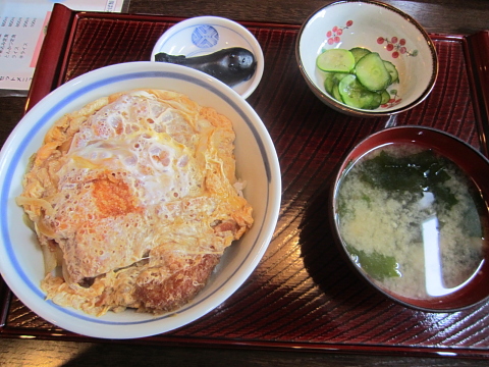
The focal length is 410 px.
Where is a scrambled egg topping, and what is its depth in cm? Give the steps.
Location: (133, 202)
Opposite edges: (62, 304), (201, 106)
Apparent size = √((201 − 62)² + (304 − 106)²) = 242 px
Real size ≈ 15.0 cm
Distance = focal length × real size / apparent size = 410 × 15.0 / 242 = 25.4 cm
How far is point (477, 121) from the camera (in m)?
0.344
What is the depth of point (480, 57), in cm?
36.2
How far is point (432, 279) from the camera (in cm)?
28.8
